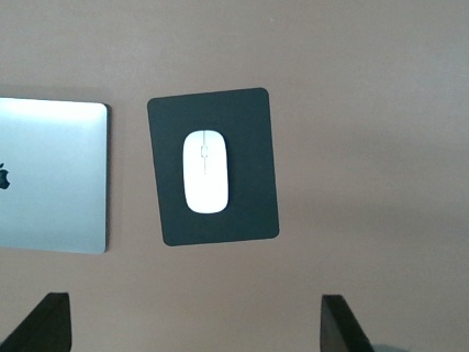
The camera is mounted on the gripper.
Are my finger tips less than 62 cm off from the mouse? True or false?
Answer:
true
